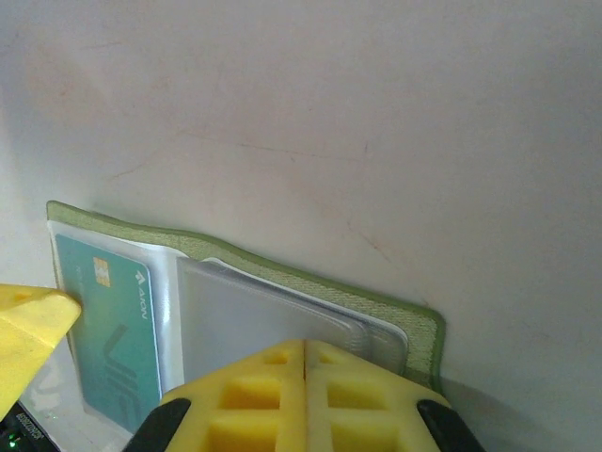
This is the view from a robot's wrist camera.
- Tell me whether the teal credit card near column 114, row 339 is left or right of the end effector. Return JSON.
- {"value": "left"}
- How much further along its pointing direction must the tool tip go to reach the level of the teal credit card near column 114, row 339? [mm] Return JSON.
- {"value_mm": 38}
